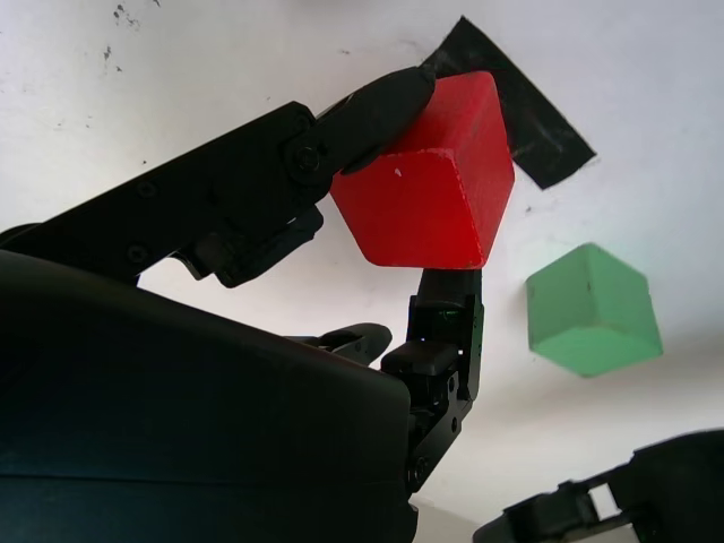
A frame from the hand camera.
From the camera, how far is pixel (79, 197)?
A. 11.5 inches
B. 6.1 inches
A. 11.5 inches
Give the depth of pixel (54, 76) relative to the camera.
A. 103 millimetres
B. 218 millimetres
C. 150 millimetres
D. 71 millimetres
B. 218 millimetres
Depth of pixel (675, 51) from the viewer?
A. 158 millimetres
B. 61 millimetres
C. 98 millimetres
A. 158 millimetres
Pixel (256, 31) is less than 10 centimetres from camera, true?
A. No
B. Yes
A. No
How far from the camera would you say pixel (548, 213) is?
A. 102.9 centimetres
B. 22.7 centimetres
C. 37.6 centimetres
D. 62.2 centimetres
B. 22.7 centimetres
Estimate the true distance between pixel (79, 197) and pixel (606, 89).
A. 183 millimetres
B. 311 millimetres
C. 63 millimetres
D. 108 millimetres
B. 311 millimetres
